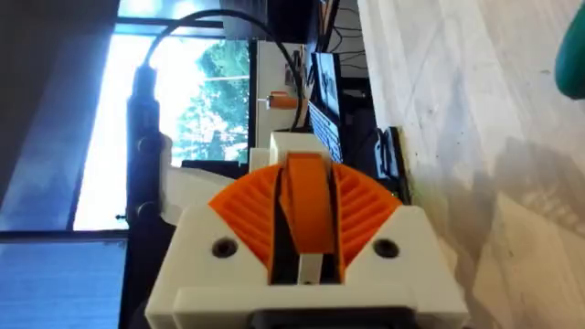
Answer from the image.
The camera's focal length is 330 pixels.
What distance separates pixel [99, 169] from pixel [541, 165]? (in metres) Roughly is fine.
2.8 m.
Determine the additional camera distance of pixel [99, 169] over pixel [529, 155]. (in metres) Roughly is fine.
2.3 m.
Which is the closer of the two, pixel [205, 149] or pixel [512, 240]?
Pixel [512, 240].
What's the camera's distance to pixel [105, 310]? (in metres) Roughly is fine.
2.1 m.
